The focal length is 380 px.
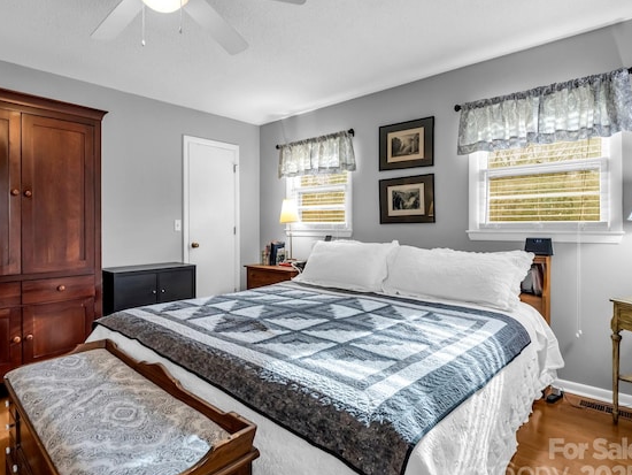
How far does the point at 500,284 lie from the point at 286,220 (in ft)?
7.67

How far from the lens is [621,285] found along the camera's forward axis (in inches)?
100

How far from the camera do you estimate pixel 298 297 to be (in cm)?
265

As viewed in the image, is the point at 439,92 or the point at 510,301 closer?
the point at 510,301

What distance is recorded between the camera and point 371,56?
2.95m

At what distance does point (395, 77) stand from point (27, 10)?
2711 mm

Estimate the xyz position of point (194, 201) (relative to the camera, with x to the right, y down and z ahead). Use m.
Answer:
(-1.35, -0.40, 4.15)

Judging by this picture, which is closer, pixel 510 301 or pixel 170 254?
pixel 510 301

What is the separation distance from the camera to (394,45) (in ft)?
9.06

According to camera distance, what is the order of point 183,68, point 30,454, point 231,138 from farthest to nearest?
point 231,138
point 183,68
point 30,454

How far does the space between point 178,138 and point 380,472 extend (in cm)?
379

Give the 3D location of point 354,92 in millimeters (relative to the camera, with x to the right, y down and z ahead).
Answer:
(372, -1421, 3722)

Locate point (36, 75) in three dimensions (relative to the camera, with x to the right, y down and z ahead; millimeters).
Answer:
(-2311, -1338, 3018)

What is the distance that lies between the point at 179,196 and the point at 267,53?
6.11 ft

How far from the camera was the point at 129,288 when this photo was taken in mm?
3228

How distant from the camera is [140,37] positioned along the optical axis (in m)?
2.57

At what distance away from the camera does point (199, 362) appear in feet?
4.94

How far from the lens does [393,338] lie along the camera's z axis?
172 centimetres

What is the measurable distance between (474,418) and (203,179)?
3641mm

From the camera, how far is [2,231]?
2.49m

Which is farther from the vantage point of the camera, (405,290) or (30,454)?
(405,290)

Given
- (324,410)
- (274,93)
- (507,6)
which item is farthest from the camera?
(274,93)

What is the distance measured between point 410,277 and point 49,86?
3.32 metres
